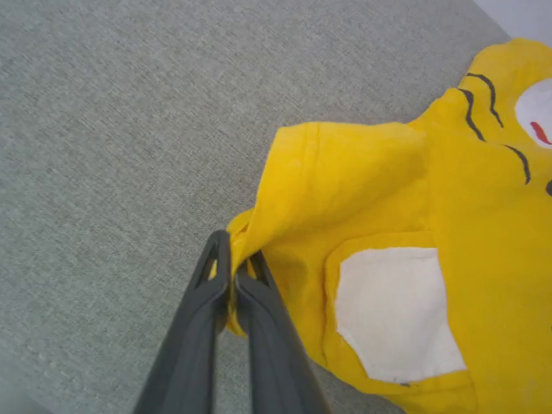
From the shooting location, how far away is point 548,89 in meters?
0.256

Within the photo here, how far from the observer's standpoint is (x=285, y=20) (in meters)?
0.192

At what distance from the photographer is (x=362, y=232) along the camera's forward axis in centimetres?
16.2

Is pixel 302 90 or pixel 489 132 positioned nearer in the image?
pixel 302 90

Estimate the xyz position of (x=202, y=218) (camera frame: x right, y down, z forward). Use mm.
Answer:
(-35, 6, 148)

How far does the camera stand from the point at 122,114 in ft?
0.480

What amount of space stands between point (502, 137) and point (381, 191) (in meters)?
0.133

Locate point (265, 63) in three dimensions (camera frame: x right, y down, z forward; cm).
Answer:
(-0.6, -8.2, 17.8)

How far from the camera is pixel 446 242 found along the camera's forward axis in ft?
0.595

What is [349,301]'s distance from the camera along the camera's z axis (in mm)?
151

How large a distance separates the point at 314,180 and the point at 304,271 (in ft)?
0.152

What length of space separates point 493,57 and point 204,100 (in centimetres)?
23.1

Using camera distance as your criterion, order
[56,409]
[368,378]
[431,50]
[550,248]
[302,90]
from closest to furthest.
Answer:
[56,409] → [368,378] → [302,90] → [550,248] → [431,50]

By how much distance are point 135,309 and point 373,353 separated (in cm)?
10.8

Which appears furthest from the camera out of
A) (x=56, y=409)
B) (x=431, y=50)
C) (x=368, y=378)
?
(x=431, y=50)

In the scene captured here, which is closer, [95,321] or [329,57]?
[95,321]

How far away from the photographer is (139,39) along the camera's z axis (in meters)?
0.158

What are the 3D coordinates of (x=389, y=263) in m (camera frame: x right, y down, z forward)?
(0.055, 0.028, 0.164)

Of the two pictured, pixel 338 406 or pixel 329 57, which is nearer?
pixel 338 406

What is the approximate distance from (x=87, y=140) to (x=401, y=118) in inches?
6.99

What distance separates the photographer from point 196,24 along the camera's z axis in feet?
0.560

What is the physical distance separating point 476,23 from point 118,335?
368mm

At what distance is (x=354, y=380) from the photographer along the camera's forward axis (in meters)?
0.145
